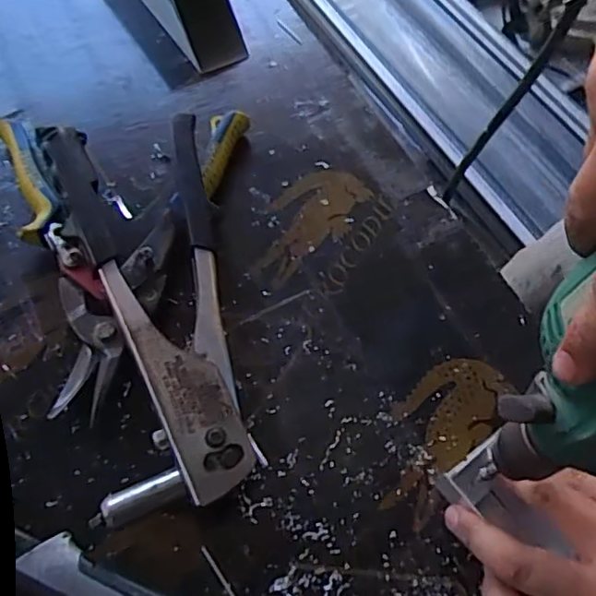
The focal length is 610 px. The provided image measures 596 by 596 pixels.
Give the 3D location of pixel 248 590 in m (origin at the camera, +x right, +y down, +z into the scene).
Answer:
(-0.025, 0.148, 0.308)

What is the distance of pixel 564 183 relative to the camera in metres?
1.288

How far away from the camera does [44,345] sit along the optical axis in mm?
370

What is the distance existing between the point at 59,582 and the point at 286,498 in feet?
0.388

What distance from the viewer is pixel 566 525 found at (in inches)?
11.38

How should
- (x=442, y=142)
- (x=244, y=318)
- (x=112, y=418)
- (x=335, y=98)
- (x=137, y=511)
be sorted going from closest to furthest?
1. (x=137, y=511)
2. (x=112, y=418)
3. (x=244, y=318)
4. (x=335, y=98)
5. (x=442, y=142)

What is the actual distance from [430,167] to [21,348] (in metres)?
1.170

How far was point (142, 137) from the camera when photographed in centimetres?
45.8

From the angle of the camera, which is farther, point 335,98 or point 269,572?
point 335,98

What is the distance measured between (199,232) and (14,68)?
0.234 metres

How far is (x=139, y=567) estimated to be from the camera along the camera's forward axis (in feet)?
1.017

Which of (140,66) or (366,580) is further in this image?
(140,66)

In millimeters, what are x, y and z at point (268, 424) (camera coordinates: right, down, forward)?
(-17, 73, 352)

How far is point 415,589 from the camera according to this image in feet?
1.025

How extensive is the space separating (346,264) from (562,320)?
19.5 centimetres

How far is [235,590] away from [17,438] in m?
0.147

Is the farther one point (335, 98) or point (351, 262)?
point (335, 98)

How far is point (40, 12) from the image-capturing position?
52.6cm

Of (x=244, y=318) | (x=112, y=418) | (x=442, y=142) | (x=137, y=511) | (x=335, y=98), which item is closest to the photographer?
(x=137, y=511)

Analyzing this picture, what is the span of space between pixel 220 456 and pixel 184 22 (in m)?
0.347

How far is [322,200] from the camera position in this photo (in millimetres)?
435

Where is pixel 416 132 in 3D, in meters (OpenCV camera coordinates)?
(0.280, -0.391, 1.433)

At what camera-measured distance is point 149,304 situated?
37.1 cm
